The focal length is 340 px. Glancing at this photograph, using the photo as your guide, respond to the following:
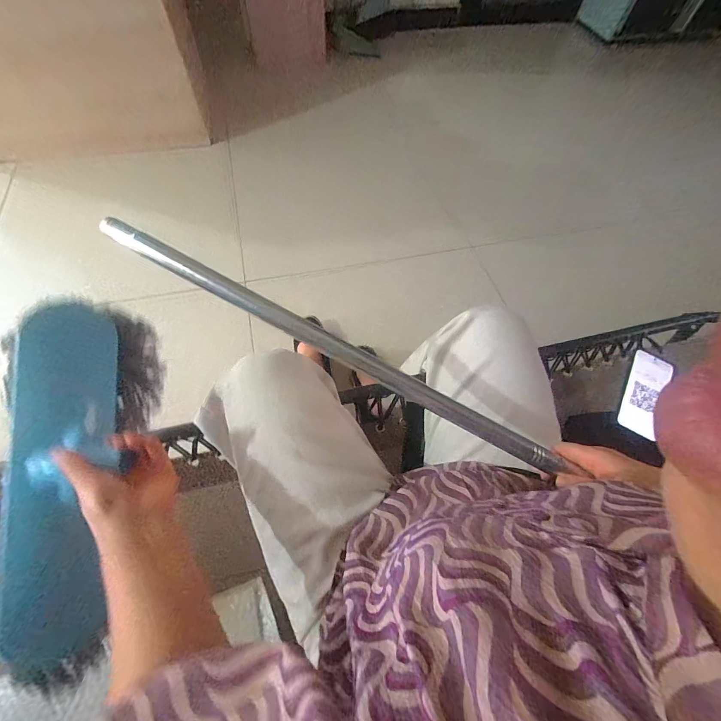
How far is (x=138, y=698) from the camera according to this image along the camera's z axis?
220mm

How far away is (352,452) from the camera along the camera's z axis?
0.466 metres

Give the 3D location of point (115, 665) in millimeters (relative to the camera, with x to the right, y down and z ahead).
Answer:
(-171, 213, 234)

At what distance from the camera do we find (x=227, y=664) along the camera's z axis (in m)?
0.227

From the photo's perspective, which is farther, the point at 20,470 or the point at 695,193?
the point at 695,193

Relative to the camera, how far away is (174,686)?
224 mm

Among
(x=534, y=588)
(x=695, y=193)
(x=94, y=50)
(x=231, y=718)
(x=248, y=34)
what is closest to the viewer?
(x=534, y=588)

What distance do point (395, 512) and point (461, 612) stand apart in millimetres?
224

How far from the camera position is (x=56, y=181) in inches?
49.94

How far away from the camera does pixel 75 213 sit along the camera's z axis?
1.324m

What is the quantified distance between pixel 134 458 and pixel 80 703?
31.6cm

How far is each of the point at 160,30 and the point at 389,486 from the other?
179.4 cm

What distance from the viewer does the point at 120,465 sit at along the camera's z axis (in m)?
0.342

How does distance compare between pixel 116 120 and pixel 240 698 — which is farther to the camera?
pixel 116 120

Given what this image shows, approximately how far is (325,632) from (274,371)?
304 millimetres

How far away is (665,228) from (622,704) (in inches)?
54.68

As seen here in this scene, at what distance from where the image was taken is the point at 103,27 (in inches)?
49.92

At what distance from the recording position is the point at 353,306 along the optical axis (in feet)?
3.373

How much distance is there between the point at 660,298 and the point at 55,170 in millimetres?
2137

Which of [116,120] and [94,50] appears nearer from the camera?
[94,50]

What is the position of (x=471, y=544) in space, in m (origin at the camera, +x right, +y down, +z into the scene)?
(0.075, 0.125, 0.228)

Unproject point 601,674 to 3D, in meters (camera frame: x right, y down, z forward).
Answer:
(0.088, 0.115, 0.124)

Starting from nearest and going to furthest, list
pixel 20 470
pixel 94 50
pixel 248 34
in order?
pixel 20 470 → pixel 94 50 → pixel 248 34
